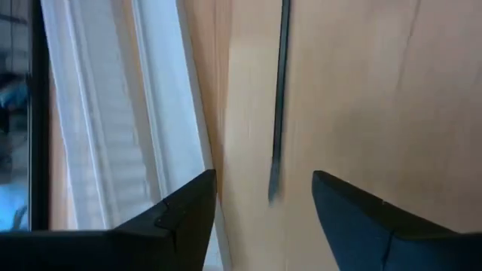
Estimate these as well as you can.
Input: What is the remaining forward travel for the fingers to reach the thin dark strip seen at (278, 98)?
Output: The thin dark strip seen at (278, 98): 50 mm.
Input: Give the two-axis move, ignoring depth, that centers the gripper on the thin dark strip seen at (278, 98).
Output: 11 mm right and 27 mm up, then it's aligned.
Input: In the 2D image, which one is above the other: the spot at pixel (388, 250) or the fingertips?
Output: In the 2D image, the fingertips are above the spot at pixel (388, 250).
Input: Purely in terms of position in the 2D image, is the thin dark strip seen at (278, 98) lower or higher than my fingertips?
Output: In the 2D image, the thin dark strip seen at (278, 98) appears higher than the fingertips.
